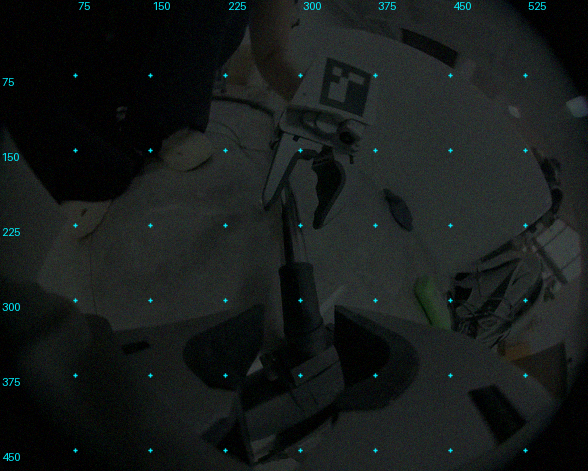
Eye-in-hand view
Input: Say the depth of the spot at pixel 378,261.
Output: 0.304 m
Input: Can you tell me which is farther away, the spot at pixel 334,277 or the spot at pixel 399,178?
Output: the spot at pixel 399,178
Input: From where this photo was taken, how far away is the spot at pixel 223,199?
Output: 0.242 m
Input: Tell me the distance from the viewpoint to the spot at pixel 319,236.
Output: 0.278 m
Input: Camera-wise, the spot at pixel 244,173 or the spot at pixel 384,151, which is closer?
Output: the spot at pixel 244,173
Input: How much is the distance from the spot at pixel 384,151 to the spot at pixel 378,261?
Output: 0.467 m
